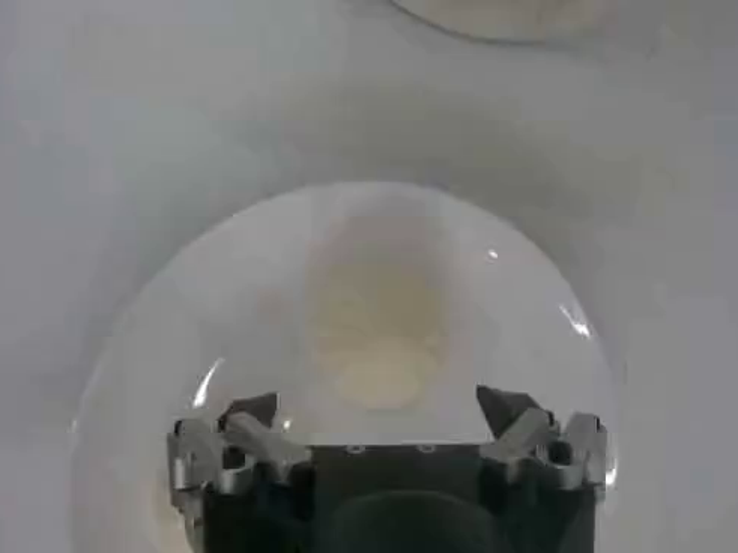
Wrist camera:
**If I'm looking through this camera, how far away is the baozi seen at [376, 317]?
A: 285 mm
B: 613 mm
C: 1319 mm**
A

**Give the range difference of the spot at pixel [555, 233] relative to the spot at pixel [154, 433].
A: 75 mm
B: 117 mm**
A

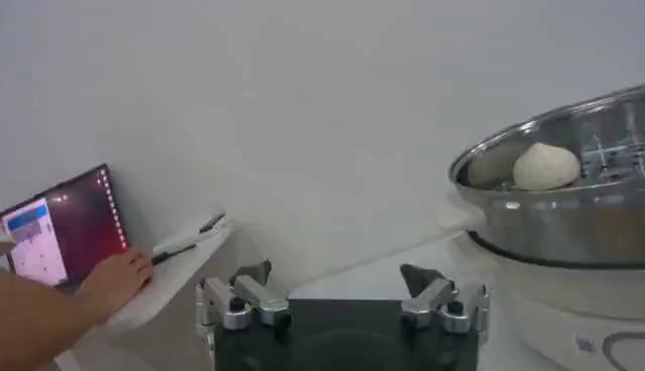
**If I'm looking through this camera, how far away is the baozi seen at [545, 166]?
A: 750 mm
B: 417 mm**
B

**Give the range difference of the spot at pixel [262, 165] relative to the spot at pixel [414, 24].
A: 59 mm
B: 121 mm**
B

